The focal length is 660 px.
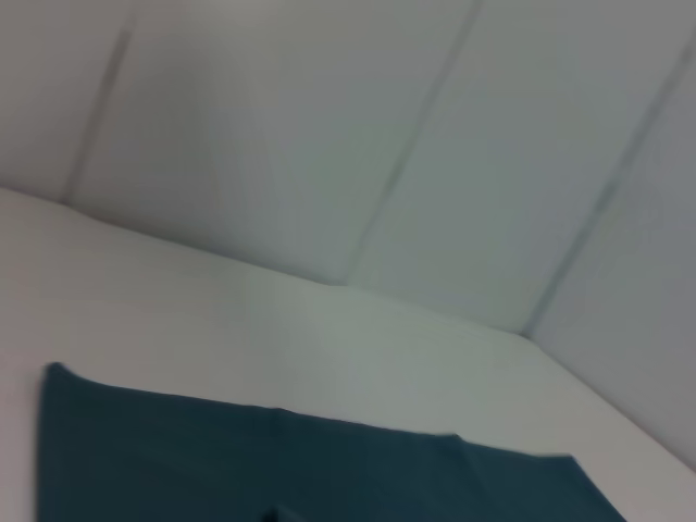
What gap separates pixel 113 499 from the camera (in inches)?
14.94

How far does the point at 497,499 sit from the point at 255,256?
47.1 centimetres

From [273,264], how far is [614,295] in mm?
523

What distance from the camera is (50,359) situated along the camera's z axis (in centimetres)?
48.8

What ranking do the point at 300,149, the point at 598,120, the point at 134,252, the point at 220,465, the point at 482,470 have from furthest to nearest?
the point at 598,120
the point at 300,149
the point at 134,252
the point at 482,470
the point at 220,465

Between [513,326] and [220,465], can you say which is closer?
[220,465]

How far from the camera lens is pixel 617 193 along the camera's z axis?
1.056 metres

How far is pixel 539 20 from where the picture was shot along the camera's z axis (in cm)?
91.6

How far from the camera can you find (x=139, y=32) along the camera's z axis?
0.764 meters

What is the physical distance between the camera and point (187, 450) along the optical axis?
0.451 m

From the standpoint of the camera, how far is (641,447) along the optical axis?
2.803 ft

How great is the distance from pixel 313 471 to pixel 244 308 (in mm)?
281

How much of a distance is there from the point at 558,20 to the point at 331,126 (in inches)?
13.92

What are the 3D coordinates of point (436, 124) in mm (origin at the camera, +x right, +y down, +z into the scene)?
(133, -197, 926)

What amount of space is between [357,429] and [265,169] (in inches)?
16.13

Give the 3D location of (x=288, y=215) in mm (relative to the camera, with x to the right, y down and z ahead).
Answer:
(-71, -68, 903)

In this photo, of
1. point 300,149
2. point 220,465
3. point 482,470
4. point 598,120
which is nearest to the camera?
point 220,465

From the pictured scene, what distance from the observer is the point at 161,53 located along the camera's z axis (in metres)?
0.780

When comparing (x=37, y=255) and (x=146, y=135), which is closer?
(x=37, y=255)

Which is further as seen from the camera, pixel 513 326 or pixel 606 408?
pixel 513 326

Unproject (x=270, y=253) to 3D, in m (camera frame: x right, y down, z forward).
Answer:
(-0.097, -0.016, 0.913)

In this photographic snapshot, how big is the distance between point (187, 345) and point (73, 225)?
0.860 ft

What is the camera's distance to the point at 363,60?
0.857 meters
